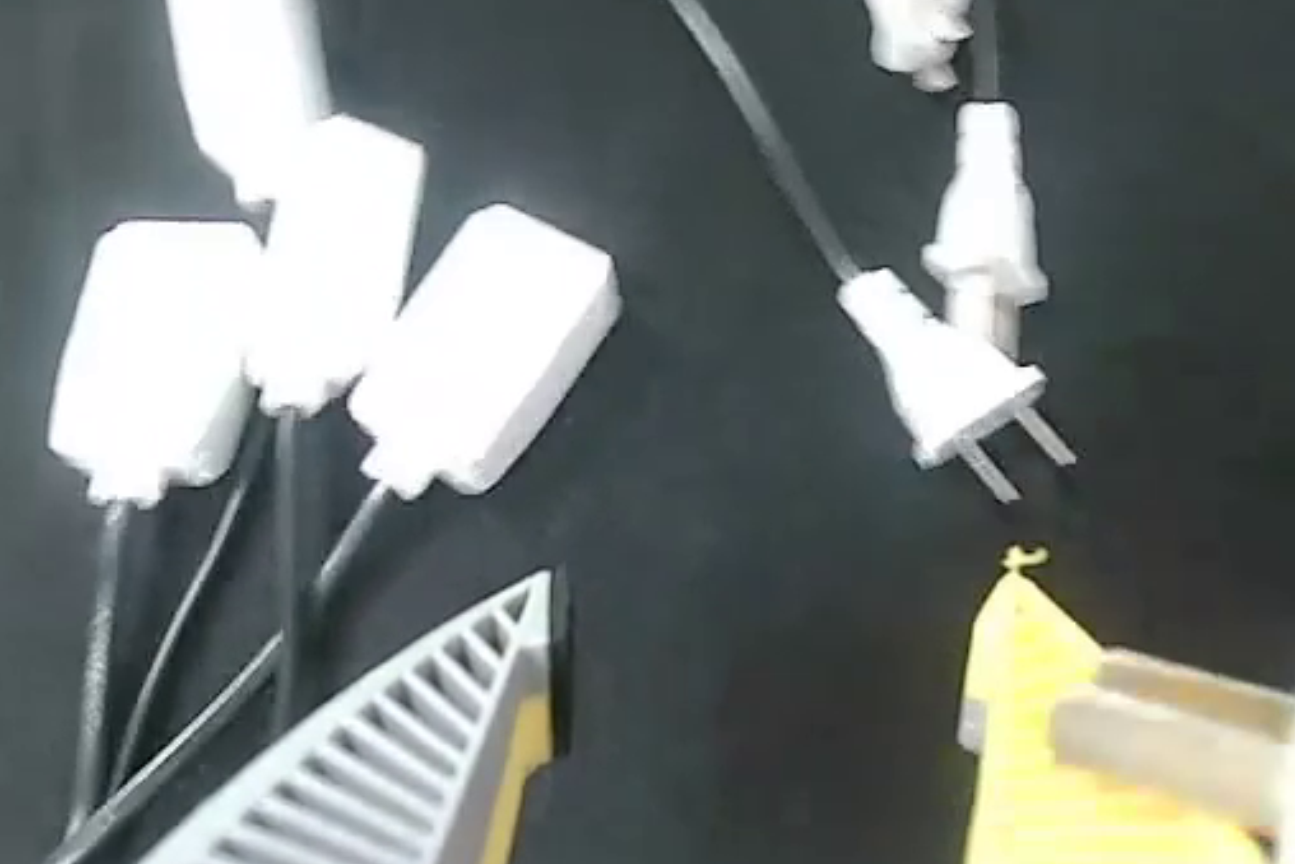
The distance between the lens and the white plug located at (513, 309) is 22 cm.
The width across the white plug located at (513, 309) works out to 3 cm.
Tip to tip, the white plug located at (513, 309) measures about 6 cm.
